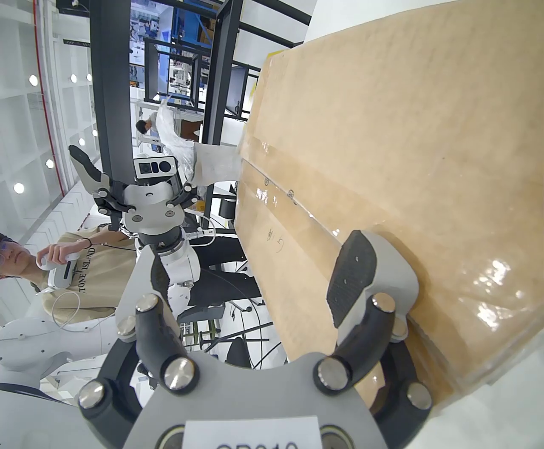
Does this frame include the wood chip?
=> no
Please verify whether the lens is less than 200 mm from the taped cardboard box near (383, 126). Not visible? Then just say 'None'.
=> yes
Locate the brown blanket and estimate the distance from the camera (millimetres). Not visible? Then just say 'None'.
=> None
